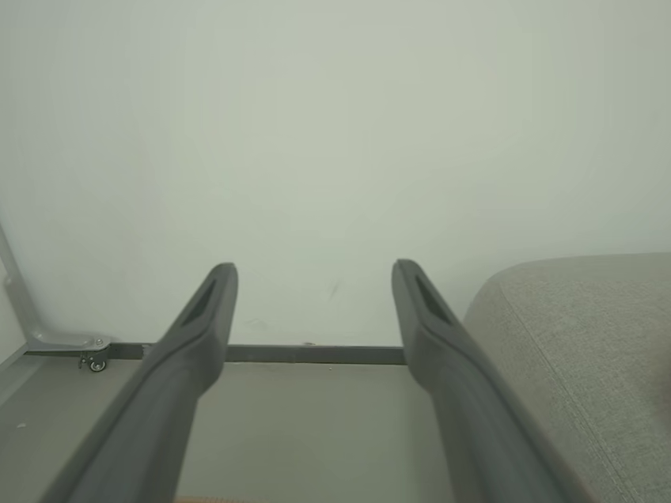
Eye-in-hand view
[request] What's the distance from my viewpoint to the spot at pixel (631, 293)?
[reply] 42.0 centimetres
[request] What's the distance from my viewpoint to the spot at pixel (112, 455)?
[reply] 5.6 centimetres
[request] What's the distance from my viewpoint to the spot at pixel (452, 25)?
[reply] 61.6 centimetres
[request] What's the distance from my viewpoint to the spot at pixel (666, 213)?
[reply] 68.9 centimetres
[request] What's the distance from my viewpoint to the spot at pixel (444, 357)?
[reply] 8.0 centimetres
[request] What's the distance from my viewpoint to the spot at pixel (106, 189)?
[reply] 77.2 centimetres
